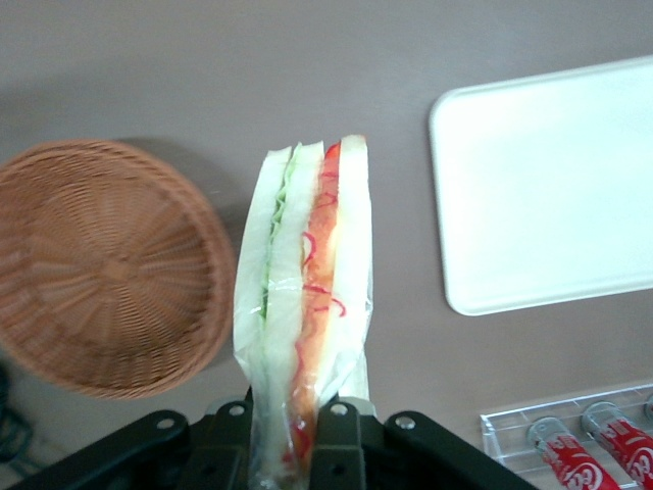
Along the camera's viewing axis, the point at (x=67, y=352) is 47.2 cm out.
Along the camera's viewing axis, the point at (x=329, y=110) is 43.6 cm out.
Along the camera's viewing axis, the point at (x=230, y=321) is 43.4 cm out.
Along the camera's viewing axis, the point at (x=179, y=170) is 45.0 cm out.
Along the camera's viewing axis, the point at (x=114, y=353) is 48.8 cm out.
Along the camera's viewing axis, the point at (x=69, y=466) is 9.2 cm out.
